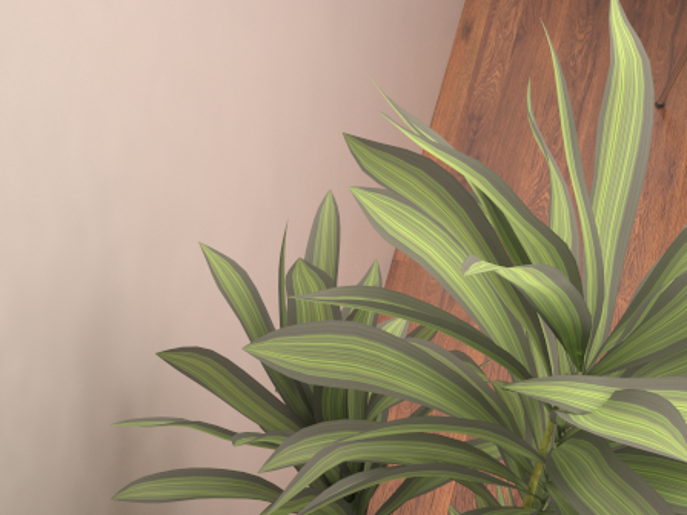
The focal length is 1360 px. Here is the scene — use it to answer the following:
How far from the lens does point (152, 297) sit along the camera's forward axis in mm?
2035

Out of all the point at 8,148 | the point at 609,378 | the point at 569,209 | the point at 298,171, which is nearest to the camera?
the point at 609,378

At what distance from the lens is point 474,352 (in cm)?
330

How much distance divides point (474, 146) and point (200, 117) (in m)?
1.63

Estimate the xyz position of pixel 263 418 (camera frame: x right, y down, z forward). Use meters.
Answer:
(-0.10, 0.21, 1.74)

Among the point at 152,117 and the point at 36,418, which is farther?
the point at 152,117

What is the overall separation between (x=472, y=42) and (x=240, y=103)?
1.70 metres

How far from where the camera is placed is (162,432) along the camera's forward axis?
2.12 meters

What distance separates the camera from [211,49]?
2159mm

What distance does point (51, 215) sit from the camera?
1707 millimetres

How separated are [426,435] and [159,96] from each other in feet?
2.65

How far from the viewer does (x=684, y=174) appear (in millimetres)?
3516

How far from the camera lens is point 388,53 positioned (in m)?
3.21

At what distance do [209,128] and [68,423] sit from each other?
0.59 metres

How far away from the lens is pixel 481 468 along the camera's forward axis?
4.50ft

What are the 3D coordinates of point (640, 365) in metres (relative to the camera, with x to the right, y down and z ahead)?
(0.27, 0.10, 1.24)

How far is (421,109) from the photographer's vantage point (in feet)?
11.9

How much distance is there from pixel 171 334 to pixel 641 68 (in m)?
1.10

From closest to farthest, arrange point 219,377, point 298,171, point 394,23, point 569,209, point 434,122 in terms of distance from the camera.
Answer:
point 569,209 → point 219,377 → point 298,171 → point 394,23 → point 434,122

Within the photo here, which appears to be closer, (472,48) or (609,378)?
(609,378)

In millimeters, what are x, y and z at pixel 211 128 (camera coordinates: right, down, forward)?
(-207, -199, 2194)

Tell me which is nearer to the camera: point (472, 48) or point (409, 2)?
point (409, 2)

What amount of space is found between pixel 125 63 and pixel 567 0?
7.53ft
